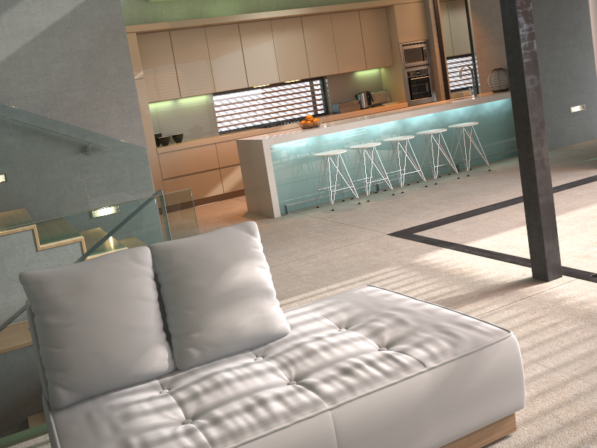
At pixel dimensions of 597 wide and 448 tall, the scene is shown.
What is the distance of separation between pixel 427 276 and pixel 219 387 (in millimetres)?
2446

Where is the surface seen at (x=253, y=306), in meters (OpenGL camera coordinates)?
(-0.18, -0.33, -2.59)

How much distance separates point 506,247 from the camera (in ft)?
16.0

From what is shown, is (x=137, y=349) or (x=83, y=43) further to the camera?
(x=83, y=43)

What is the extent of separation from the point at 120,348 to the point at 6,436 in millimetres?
1015

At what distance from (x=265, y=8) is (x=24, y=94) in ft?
15.8

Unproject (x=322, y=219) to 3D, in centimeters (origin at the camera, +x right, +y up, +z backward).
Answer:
(25, 5, -679)

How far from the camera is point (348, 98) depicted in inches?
415

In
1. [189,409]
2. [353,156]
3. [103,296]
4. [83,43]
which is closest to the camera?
[189,409]

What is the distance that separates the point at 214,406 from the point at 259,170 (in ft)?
17.3

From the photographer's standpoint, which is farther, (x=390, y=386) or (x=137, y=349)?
(x=137, y=349)

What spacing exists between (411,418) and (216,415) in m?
0.64

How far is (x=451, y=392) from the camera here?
226 cm

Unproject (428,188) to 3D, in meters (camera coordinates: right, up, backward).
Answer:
(1.52, 0.42, -7.56)

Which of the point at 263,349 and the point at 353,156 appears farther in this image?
the point at 353,156

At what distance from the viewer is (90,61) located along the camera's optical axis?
6.14 m

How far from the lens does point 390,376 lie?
2.19 meters

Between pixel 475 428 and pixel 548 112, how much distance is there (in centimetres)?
756

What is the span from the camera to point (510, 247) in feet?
15.9

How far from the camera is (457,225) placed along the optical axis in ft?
18.8

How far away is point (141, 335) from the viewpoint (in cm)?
242

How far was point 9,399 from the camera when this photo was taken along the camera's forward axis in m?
2.94

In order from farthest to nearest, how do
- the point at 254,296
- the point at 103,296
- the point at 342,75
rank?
1. the point at 342,75
2. the point at 254,296
3. the point at 103,296
